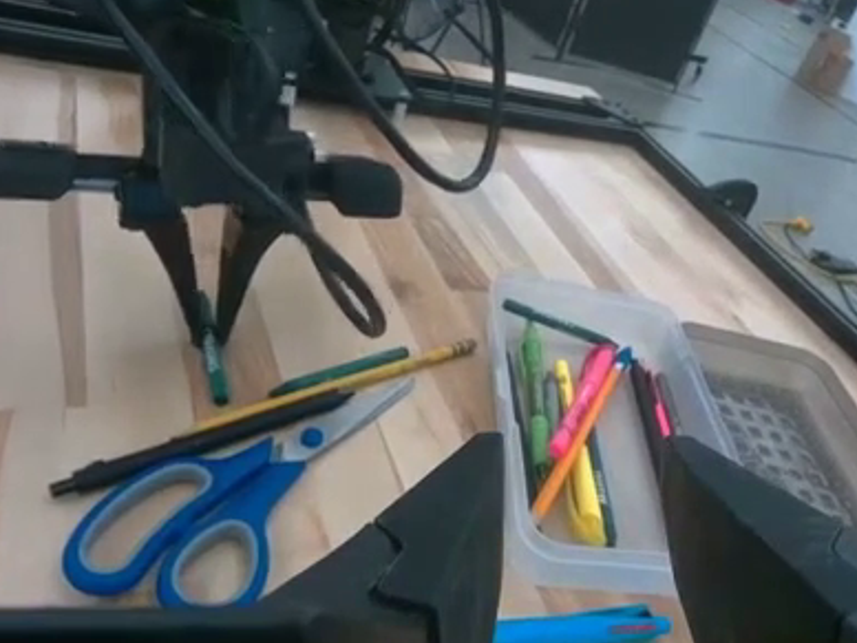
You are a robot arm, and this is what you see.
Reading this photo left to right like a line of text, which comes first, the blue pen near (619, 624) or the scissors near (246, 478)?

the scissors

If a printer prints this photo starting from its bottom edge, which of the scissors near (246, 478) or the blue pen near (619, 624) gets printed first?

the blue pen

Suppose a robot drags the scissors near (246, 478) a little to the right. Relative to the image, is that away from the centre or toward the centre?

toward the centre

